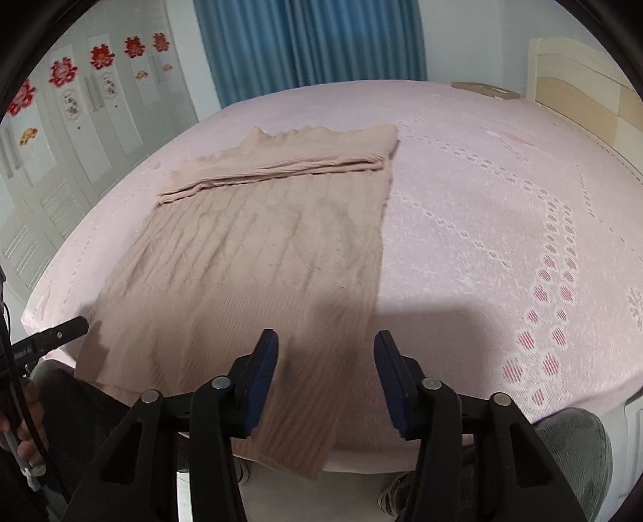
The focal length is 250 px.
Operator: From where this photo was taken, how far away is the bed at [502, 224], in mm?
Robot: 200 mm
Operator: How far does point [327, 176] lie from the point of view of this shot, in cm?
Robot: 28.3 cm
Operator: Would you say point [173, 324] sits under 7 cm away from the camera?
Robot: No
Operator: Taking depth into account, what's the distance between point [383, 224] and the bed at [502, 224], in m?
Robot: 0.126 m
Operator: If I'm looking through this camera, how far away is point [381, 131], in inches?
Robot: 14.0 in
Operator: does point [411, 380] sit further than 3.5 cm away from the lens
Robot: Yes
